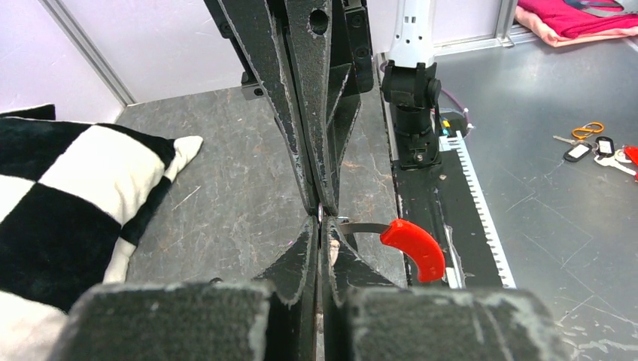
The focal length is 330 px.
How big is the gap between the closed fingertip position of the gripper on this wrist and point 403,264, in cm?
34.1

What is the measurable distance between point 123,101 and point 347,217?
79.9 centimetres

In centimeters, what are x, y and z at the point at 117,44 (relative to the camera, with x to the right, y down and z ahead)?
(-53.2, -35.3, 83.0)

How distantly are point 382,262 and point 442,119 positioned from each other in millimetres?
322

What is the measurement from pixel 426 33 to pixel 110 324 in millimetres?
513

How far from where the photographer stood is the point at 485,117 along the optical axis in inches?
23.95

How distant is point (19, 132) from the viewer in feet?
1.69

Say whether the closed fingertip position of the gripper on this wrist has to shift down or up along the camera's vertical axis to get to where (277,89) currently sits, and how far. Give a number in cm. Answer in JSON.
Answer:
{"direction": "up", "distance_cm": 5.7}

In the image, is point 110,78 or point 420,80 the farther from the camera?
point 110,78

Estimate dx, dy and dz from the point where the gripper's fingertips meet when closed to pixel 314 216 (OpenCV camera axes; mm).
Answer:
(-2, -4, -11)

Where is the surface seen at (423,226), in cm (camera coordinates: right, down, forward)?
(14.8, 6.6, 48.7)

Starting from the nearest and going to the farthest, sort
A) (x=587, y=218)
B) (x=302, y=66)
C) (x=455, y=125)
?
(x=302, y=66) → (x=587, y=218) → (x=455, y=125)

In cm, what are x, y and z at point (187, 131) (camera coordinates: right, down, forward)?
(-32.4, -11.8, 77.1)

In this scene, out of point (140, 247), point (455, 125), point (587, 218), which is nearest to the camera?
point (587, 218)

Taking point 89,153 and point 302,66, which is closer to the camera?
point 302,66

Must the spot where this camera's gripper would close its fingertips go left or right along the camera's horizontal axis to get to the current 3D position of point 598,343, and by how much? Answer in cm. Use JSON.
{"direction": "right", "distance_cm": 30.0}

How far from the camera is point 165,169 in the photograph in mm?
636

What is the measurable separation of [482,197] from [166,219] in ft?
1.79

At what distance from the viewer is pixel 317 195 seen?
5.56 inches

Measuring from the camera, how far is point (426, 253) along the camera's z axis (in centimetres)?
17.8

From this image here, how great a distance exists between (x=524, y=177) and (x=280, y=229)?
1.300 ft

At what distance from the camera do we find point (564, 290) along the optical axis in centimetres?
39.0

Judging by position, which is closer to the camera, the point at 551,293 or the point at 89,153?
the point at 551,293

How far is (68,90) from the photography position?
0.78 m

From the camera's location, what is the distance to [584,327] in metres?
0.36

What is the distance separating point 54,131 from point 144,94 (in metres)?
0.45

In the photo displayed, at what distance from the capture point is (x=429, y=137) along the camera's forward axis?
0.59 meters
